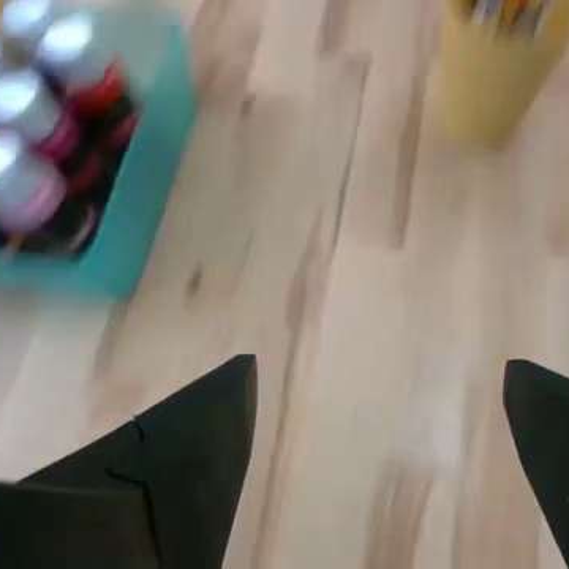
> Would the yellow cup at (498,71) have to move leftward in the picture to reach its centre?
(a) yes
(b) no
(a)
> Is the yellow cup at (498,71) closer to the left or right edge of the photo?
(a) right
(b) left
(a)
